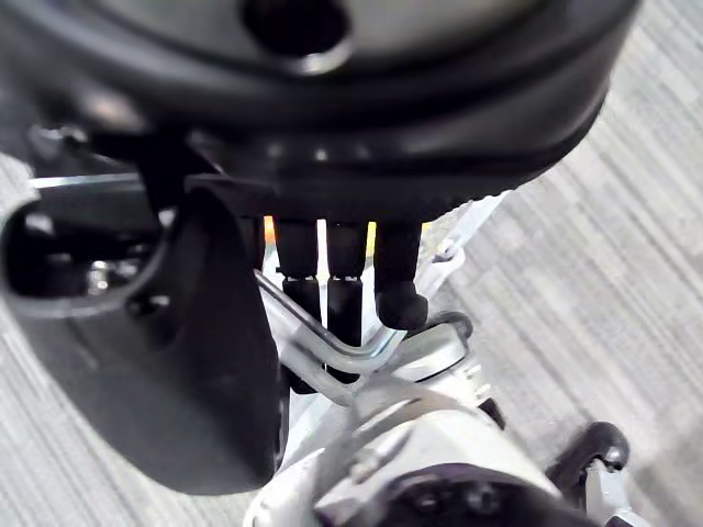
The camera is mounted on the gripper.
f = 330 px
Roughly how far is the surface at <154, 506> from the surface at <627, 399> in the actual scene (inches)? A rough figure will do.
39 in
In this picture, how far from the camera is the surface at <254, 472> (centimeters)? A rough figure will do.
7 cm
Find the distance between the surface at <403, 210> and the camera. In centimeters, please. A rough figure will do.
7 cm
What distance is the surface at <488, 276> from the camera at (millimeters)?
623 mm
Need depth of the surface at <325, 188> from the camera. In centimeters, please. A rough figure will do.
6 cm
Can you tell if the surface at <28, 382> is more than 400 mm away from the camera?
Yes
